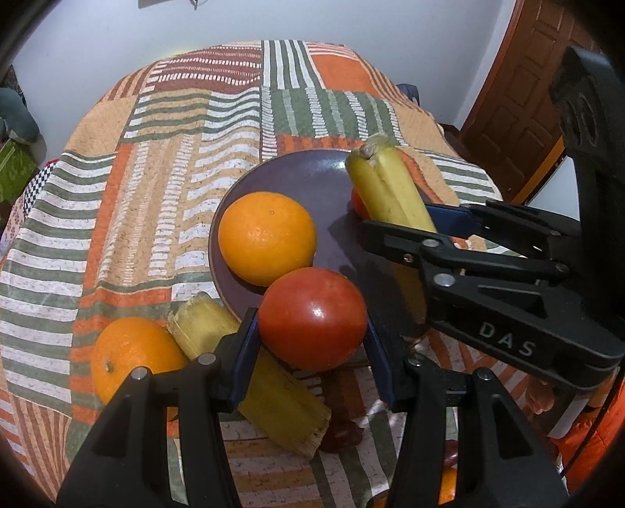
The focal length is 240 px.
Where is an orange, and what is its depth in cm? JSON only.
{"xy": [267, 239], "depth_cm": 13.3}
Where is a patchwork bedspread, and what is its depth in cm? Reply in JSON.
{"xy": [175, 156], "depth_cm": 21.5}
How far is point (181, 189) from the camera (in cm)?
19.7
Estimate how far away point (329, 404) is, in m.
0.126
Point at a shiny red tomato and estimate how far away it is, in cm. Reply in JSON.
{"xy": [313, 318], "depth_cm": 8.8}
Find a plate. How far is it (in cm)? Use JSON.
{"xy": [313, 176], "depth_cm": 21.2}
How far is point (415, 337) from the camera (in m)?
0.143
